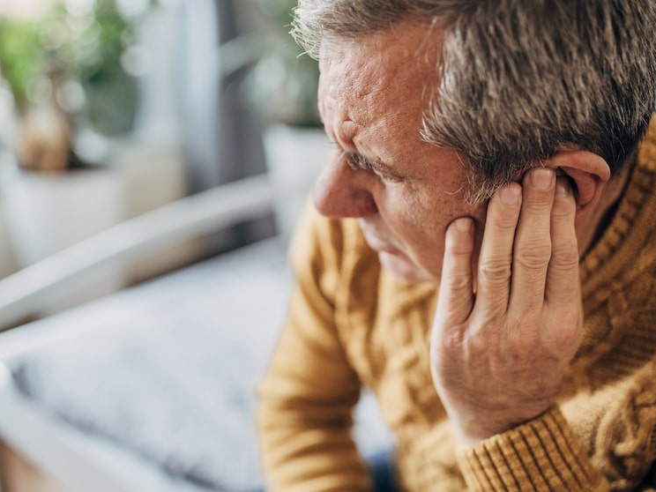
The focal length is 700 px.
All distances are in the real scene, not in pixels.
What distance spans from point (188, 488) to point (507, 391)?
2.29ft

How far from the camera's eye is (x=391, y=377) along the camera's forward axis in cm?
92

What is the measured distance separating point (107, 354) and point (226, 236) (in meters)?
1.55

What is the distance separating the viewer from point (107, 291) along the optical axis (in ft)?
7.97

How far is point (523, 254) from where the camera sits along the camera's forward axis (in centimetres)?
62

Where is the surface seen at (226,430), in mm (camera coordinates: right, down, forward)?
(-186, 338, 1263)

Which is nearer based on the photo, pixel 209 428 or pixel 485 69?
pixel 485 69

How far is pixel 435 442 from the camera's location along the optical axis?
2.93 ft

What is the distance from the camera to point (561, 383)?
761 millimetres

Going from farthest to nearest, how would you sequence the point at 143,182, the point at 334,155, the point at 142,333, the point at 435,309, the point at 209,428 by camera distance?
the point at 143,182 > the point at 142,333 > the point at 209,428 > the point at 435,309 > the point at 334,155

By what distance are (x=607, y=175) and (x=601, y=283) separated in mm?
181

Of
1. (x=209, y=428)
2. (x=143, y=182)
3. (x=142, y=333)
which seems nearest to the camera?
(x=209, y=428)

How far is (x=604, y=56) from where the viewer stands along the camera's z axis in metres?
0.53

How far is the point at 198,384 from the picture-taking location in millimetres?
1378

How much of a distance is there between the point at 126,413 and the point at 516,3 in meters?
1.06

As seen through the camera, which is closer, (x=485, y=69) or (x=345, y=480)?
(x=485, y=69)

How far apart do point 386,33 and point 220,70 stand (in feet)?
7.38

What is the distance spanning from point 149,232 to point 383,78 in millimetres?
1056

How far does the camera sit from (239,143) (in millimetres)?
2841

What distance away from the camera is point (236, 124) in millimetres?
2818

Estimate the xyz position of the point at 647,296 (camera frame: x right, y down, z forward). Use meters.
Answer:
(0.33, 0.05, 0.73)

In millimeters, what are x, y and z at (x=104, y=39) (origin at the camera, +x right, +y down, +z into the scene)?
(-814, -753, 2498)

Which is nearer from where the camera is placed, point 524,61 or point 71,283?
point 524,61
